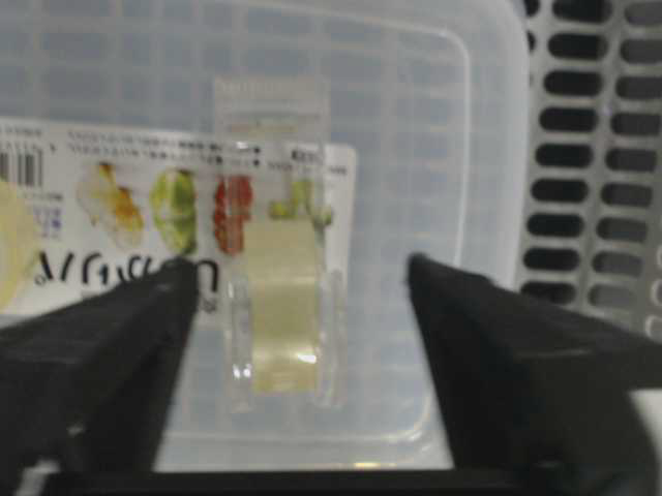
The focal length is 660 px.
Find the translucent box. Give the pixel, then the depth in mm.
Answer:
(434,156), 189 mm

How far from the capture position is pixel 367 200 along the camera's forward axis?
191mm

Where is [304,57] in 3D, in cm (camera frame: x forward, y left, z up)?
(18.4, 0.4, 5.2)

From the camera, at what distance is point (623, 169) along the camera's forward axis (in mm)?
260

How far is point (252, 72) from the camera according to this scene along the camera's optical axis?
18.3cm

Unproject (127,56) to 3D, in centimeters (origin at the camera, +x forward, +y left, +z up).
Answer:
(18.0, 5.2, 5.1)

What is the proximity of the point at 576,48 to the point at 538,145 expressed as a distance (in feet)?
0.138

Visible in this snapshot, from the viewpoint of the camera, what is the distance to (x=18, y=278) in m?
0.183

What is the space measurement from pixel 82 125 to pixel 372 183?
82mm

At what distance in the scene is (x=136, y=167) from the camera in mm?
183

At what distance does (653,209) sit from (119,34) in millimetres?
201

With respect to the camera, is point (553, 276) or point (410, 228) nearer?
point (410, 228)

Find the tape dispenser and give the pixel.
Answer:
(281, 311)

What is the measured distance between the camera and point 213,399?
0.201 metres

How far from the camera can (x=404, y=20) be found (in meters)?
0.184

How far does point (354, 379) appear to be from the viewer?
203 mm

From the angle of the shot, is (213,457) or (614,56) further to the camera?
(614,56)
